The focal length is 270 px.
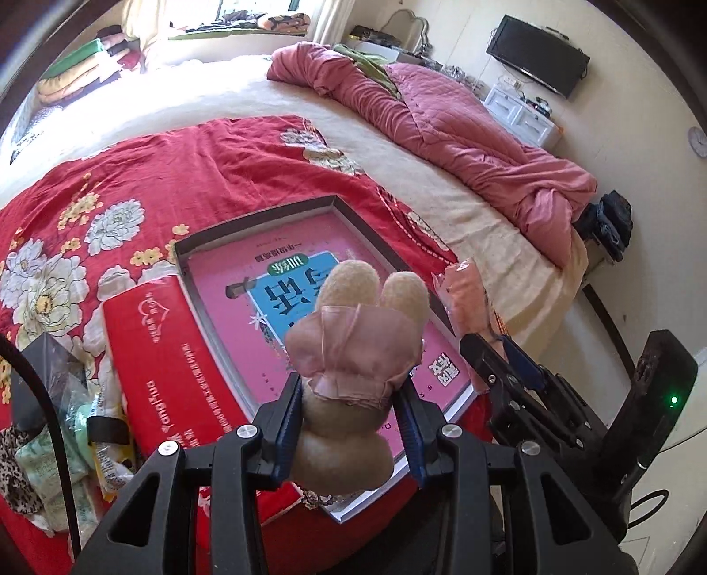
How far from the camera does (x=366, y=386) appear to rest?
0.307ft

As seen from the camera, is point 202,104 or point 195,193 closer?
point 195,193

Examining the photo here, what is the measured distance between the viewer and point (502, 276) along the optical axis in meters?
0.41

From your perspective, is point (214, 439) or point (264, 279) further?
point (264, 279)

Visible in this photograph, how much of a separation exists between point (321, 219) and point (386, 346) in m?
0.29

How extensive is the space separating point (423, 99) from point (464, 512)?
91.9cm

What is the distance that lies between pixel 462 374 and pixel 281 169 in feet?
1.25

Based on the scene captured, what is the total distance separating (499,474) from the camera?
0.06 metres

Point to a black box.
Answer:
[49, 367]

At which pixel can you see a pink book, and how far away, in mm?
(230, 283), 259 mm

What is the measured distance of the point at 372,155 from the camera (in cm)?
52.7

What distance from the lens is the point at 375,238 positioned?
1.071 feet

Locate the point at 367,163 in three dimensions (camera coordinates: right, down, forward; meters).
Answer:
(0.033, -0.296, 0.493)

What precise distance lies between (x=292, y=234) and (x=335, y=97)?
71.7 centimetres

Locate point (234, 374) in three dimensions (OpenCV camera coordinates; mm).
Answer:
(-101, 57, 217)

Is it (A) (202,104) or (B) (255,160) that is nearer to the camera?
(B) (255,160)

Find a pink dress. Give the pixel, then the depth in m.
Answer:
(354,350), 0.093 m

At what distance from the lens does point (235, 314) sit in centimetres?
24.5

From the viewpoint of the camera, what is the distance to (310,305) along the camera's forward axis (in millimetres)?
274

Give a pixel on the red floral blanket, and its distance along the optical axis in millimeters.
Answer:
(199,168), 350 millimeters

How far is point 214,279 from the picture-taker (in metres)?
0.25

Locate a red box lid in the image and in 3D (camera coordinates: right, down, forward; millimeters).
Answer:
(168, 367), at (-107, 34, 131)
